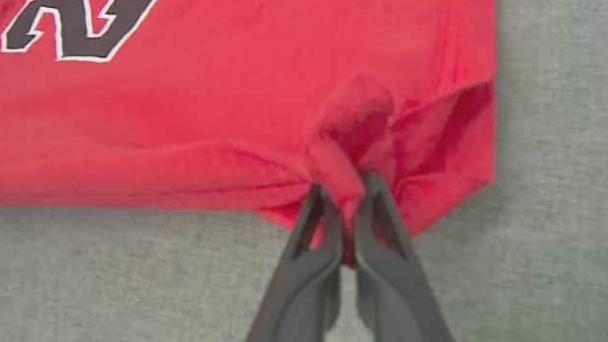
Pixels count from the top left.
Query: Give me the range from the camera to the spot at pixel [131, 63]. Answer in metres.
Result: 0.198
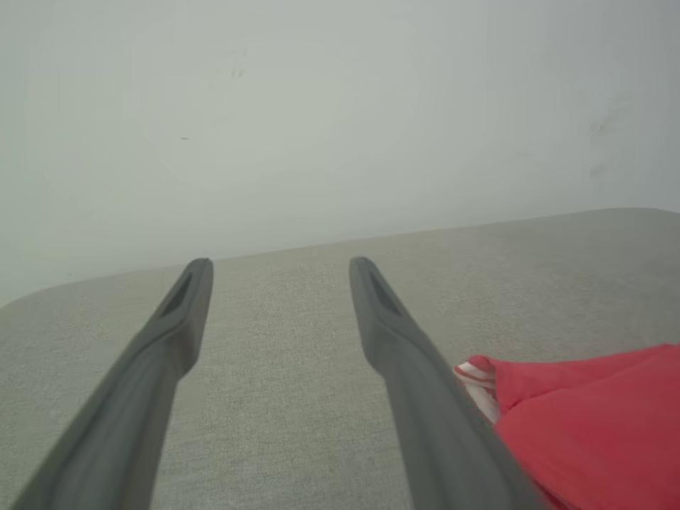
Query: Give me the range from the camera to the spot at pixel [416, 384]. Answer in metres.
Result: 0.069
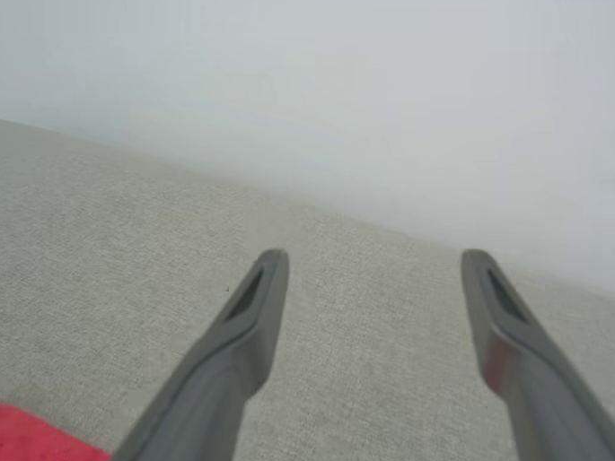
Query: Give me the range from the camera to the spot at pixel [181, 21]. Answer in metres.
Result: 0.623
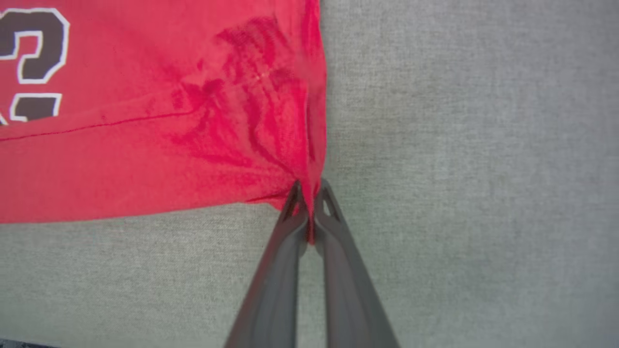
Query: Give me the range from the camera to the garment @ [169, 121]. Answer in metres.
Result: 0.122
